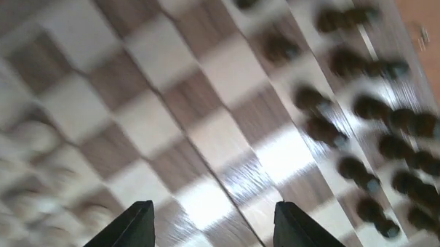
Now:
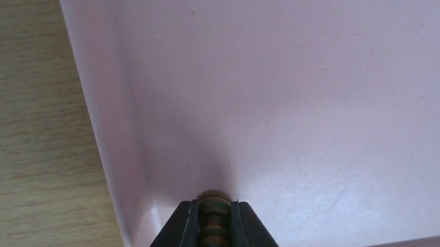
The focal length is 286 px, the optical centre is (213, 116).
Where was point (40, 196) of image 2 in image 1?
out of view
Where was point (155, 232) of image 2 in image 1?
out of view
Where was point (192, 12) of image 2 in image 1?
out of view
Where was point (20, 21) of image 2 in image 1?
out of view
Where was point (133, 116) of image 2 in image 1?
out of view
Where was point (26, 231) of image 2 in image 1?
out of view
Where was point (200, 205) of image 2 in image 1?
on the gripper
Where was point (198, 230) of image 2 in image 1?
on the gripper
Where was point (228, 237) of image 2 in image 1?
on the gripper
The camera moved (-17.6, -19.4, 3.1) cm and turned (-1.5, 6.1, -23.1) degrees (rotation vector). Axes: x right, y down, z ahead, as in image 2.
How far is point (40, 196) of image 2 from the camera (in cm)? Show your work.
Match in image 1: out of view, so can't triangulate
Depth ≈ 10.0 cm
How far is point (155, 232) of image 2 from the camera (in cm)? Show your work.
Match in image 1: out of view, so can't triangulate
Depth ≈ 10.4 cm
